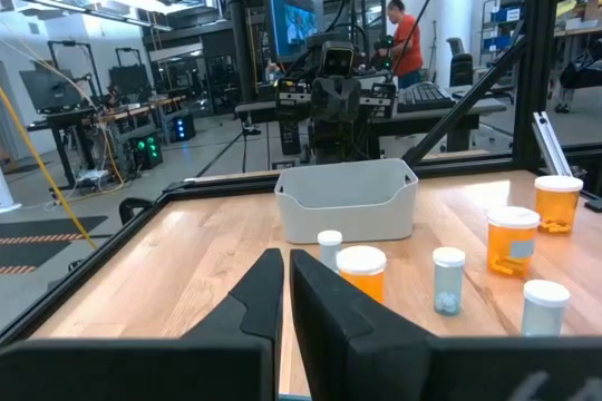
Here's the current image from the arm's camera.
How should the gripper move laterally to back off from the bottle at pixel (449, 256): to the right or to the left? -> left
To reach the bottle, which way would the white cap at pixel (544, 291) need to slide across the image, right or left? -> left
